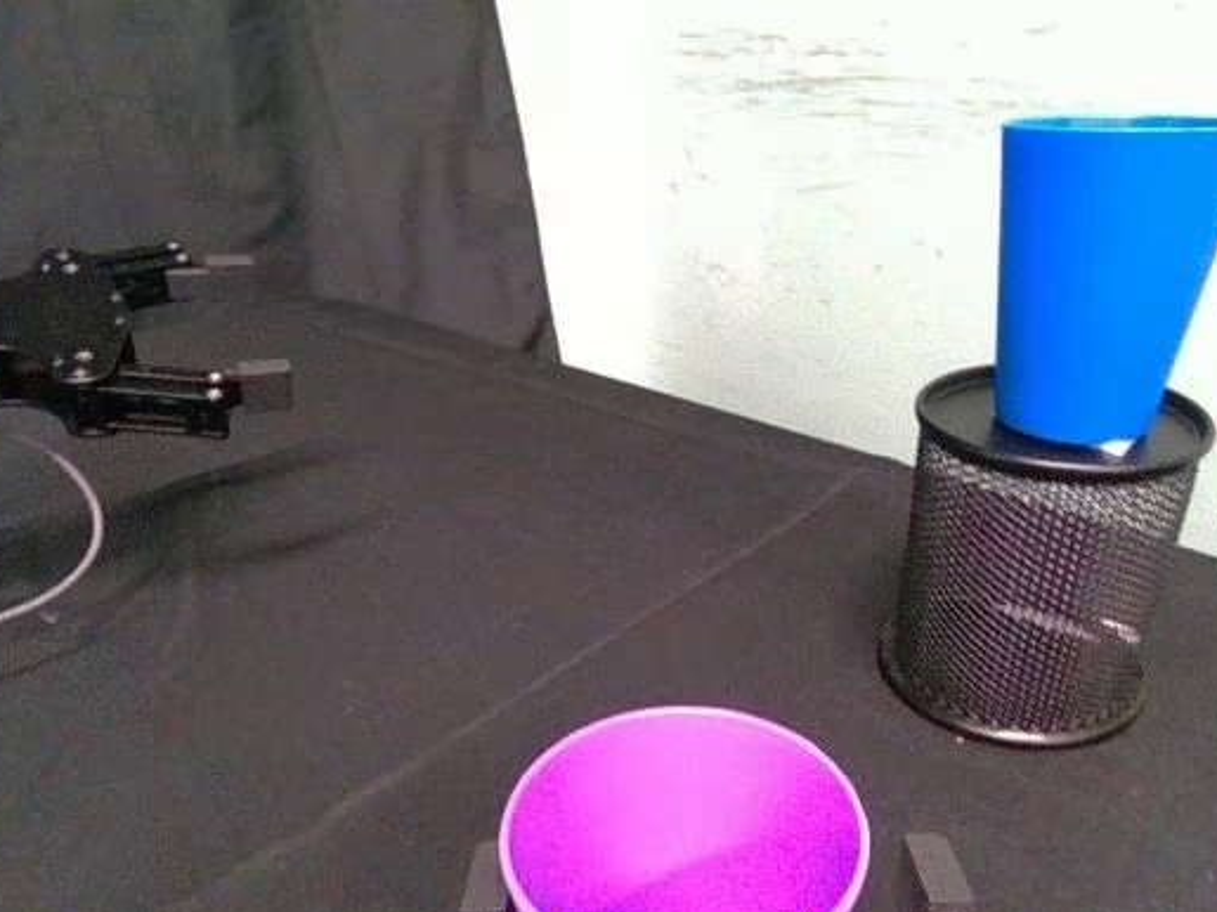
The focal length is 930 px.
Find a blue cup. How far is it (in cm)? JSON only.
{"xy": [1114, 202], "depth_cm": 22.6}
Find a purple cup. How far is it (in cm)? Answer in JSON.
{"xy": [684, 849], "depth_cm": 20.2}
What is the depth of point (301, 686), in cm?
33.4
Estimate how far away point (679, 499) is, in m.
0.460
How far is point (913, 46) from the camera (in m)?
0.670
